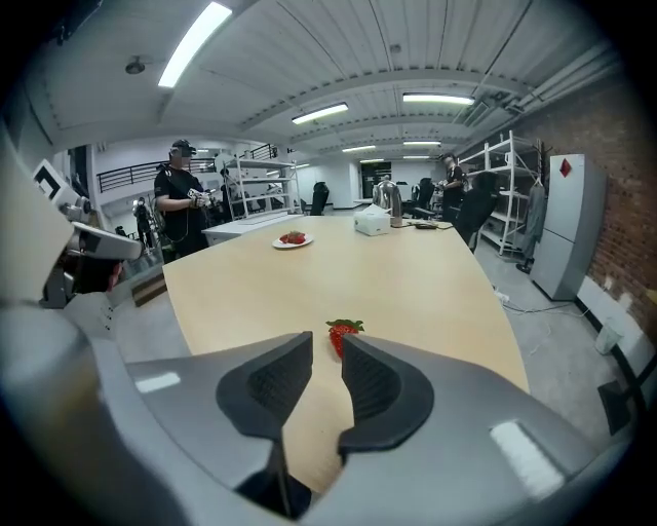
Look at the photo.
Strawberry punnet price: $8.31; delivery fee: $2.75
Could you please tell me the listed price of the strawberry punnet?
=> $8.31
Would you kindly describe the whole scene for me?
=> A gripper with dark jaws reaches toward a strawberry on a table, with a plate of red food, a tissue box and a metal kettle farther back. Behind the table is a large indoor workspace with white shelving, chairs and a few people. A pale refrigerator stands by a brick wall on the right.
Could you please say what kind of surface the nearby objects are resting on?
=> They are on a smooth, light wood-coloured table.
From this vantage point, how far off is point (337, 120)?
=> Approx. 3.267 m
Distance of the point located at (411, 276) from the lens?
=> Approx. 0.293 m
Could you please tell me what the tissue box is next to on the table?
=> A shiny metal kettle
